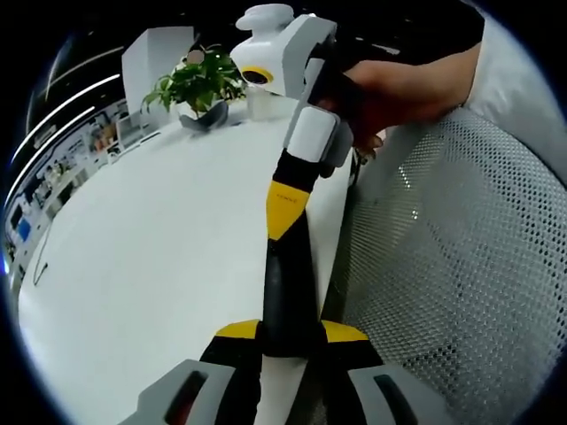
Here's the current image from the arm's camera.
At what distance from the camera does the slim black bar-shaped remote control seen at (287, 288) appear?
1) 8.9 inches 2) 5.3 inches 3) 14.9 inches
2
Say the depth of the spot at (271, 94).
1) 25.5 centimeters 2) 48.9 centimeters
2
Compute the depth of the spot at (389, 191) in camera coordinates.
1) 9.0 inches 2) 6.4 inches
2
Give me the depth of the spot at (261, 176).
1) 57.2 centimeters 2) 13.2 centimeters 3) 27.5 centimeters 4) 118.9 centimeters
3
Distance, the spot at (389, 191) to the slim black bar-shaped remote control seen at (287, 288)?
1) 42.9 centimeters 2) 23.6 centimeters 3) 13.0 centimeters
3
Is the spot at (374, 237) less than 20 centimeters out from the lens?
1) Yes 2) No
1
